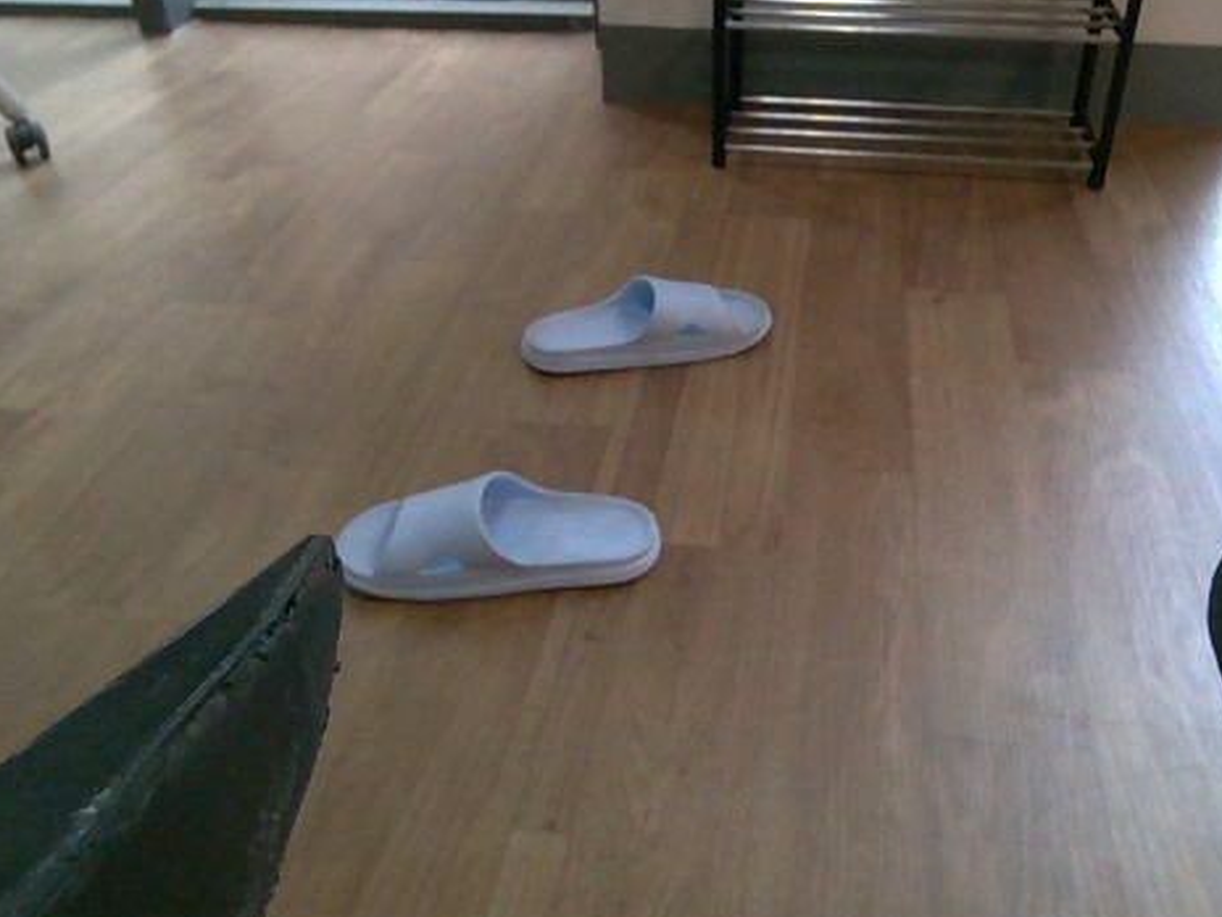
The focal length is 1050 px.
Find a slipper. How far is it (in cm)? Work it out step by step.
Location: (483, 536)
Endpoints: (492, 475), (504, 593)
Apparent size = √((504 − 492)² + (593 − 475)²) = 119 px
Physical size ≈ 8.7 cm
Depth = focal length × physical size ÷ apparent size = 1050 × 8.7 ÷ 119 = 76.8 cm
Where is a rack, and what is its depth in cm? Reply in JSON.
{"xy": [762, 119], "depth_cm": 151.4}
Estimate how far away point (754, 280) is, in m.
1.15
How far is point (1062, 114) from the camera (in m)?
1.52
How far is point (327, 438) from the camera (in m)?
0.92
